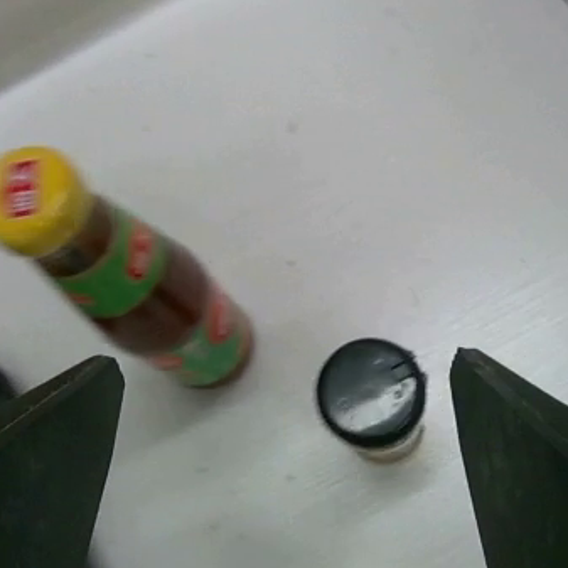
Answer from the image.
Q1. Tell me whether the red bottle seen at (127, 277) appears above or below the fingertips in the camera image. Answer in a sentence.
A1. The red bottle seen at (127, 277) appears above the fingertips in the camera image.

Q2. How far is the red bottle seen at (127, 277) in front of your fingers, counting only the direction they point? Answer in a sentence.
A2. The approach depth from the fingertips to the red bottle seen at (127, 277) is about 0.072 m.

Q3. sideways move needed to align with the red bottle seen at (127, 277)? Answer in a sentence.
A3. The TCP must translate sideways to align with the red bottle seen at (127, 277), by 0.058 m left.

